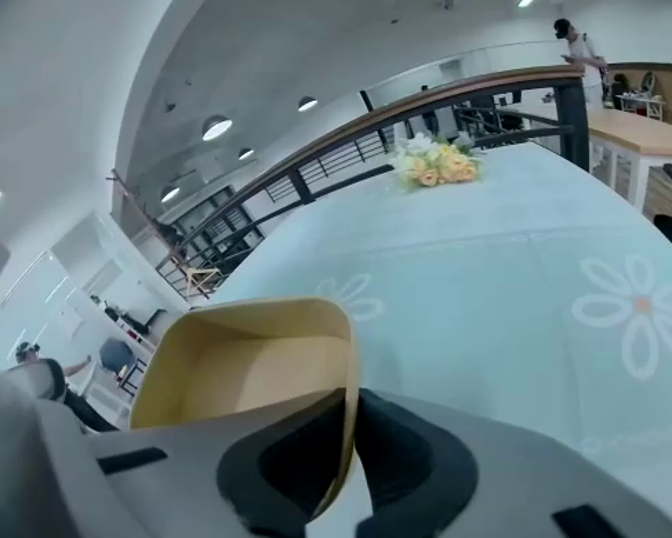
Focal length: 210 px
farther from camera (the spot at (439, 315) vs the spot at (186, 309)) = The spot at (186, 309)
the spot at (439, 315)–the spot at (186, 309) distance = 161.2 inches
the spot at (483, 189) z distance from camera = 13.8 inches
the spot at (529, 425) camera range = 3.3 inches
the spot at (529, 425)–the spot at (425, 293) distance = 6.6 inches
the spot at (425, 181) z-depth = 18.0 inches
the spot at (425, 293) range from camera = 9.0 inches
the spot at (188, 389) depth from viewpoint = 6.1 inches
